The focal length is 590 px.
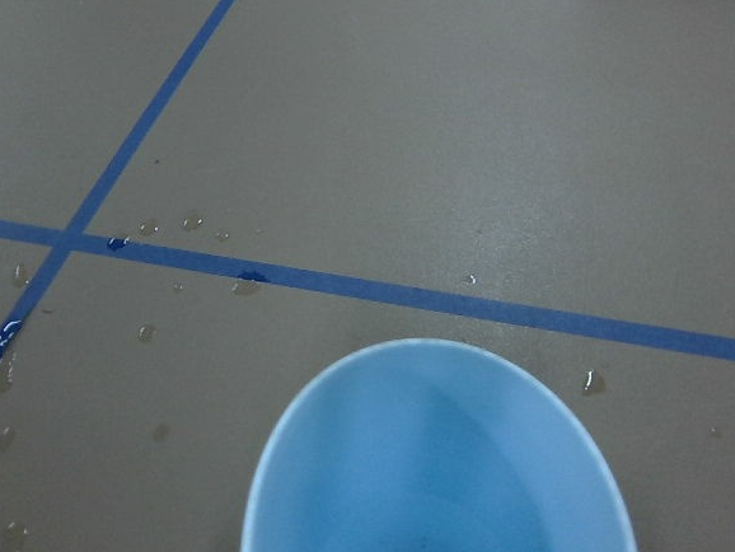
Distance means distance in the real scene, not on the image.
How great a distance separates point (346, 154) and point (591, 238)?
129 mm

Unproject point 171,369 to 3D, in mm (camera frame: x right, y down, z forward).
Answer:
(-81, 39, 244)

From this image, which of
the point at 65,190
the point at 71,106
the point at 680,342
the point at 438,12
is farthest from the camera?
the point at 438,12

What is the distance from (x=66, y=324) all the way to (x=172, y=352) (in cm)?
5.3

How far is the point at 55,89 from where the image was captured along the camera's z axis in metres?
0.36

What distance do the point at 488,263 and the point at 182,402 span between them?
0.14m

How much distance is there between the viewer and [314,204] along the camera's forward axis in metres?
0.29

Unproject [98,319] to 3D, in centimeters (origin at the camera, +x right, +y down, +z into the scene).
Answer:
(-11.9, 1.9, 26.1)

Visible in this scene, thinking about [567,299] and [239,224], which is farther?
[239,224]

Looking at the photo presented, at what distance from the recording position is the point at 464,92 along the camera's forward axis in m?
0.33

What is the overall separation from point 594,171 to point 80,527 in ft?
0.88

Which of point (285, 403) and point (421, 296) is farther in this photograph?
point (421, 296)

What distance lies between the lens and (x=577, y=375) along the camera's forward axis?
228 millimetres

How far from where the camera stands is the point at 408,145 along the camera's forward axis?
1.004 feet

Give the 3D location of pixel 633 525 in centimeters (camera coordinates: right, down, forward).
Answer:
(8.9, 8.4, 19.7)

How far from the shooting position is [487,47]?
34.7cm

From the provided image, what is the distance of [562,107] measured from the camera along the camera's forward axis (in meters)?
0.31

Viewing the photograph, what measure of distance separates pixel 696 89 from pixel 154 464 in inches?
12.68

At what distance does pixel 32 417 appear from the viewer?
0.24m

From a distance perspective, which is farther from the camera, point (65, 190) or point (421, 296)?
point (65, 190)

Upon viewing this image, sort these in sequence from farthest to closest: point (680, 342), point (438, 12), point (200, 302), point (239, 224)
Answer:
1. point (438, 12)
2. point (239, 224)
3. point (200, 302)
4. point (680, 342)

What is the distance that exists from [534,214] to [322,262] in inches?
4.01

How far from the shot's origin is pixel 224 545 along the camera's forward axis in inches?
8.04
